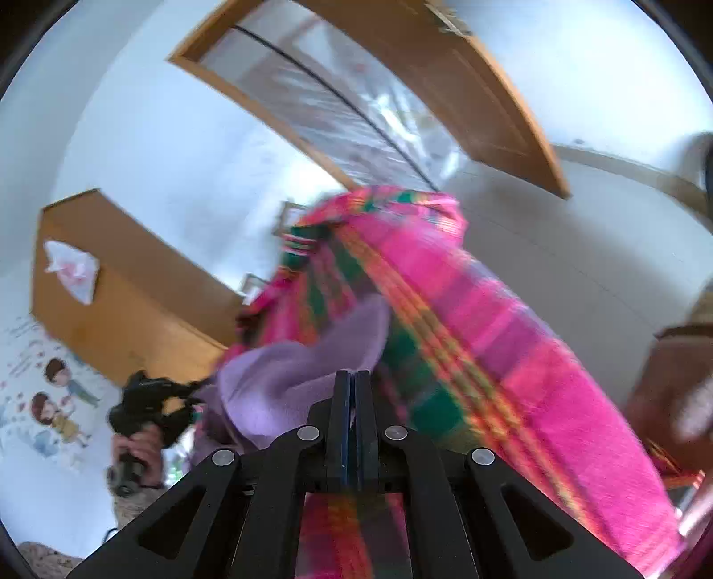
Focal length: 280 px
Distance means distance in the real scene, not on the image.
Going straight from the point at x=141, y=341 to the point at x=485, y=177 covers 222.9 centimeters.
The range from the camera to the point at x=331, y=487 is 6.3 centimeters.
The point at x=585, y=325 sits 65.5 centimeters from the camera.
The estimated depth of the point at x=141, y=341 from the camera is 113.3 centimeters.
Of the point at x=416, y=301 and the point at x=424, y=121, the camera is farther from the point at x=424, y=121.
